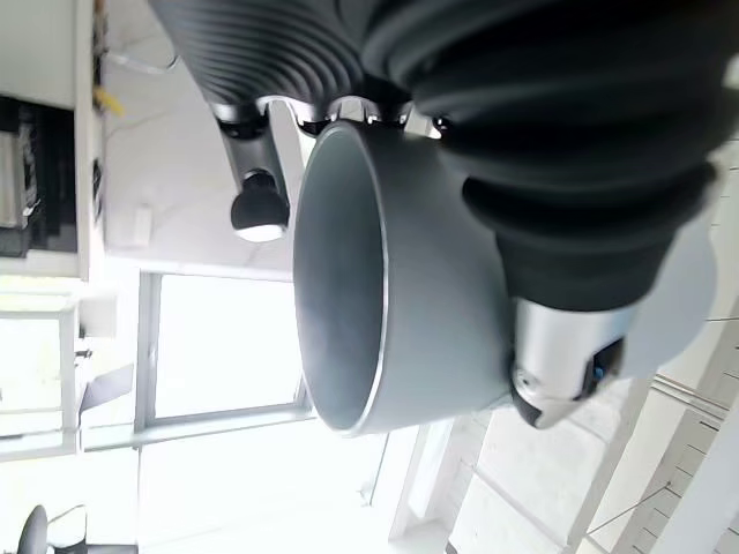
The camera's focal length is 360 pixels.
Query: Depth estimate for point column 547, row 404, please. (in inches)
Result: 3.3 inches
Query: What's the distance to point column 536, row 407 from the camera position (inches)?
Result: 3.4 inches
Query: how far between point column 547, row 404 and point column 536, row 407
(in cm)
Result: 0.3 centimeters
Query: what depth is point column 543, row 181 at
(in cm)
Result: 4.8 centimeters
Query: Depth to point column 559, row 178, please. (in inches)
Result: 1.9 inches
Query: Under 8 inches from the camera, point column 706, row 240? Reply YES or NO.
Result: YES
